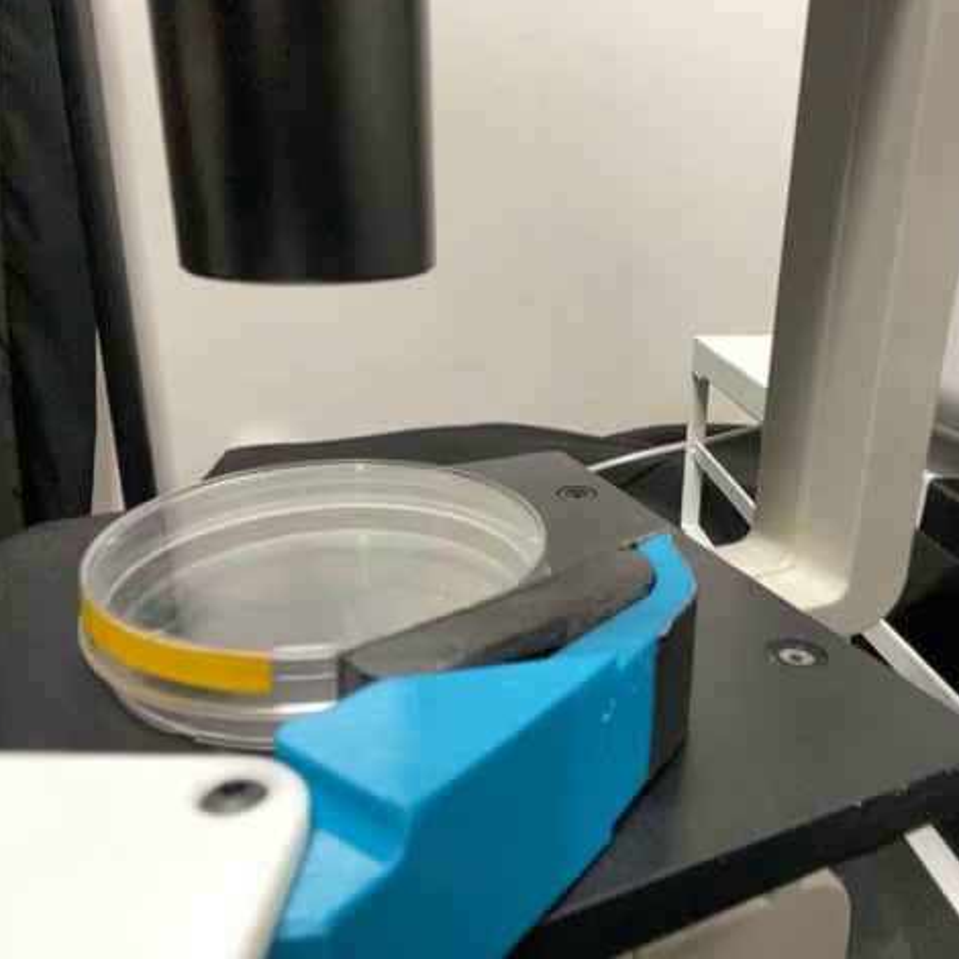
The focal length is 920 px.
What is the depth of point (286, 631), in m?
0.157
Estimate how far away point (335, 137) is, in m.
0.136
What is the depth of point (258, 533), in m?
0.190
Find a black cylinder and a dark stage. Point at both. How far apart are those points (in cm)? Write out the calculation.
Black cylinder: pixel (298, 131), depth ≈ 13.5 cm
Dark stage: pixel (794, 745), depth ≈ 16.6 cm
Offset in the image plane ≈ 12.8 cm
Depth offset = 16.6 − 13.5 = 3.1 cm
Straight-line distance = √(offset in the image plane² + depth offset²) = √(12.8² + 3.1²) = 13.2 cm
